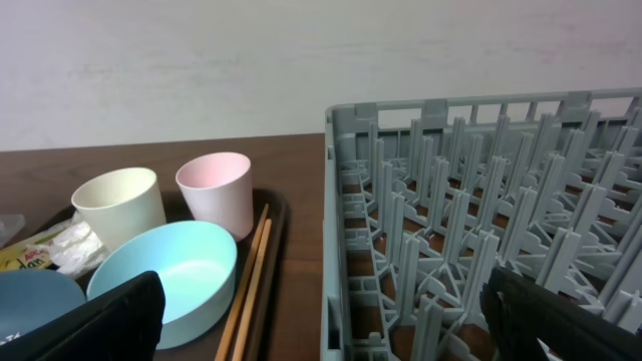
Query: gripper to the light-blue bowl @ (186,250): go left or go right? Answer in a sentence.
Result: That's left.
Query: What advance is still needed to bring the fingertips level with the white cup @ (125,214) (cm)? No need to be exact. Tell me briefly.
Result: Something like 19cm.
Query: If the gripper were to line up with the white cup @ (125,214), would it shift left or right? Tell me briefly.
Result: Hmm, left.
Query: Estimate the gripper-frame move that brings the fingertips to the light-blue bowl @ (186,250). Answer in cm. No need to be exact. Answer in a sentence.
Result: It's 14cm left, 13cm down and 20cm forward in the gripper's frame.
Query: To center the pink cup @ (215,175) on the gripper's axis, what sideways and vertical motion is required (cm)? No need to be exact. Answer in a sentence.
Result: Aligning the claw with the pink cup @ (215,175) in gripper coordinates takes 12cm left and 8cm down.
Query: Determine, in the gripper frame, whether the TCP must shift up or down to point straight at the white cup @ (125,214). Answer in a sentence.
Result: In the end effector's frame, the vertical direction toward the white cup @ (125,214) is down.
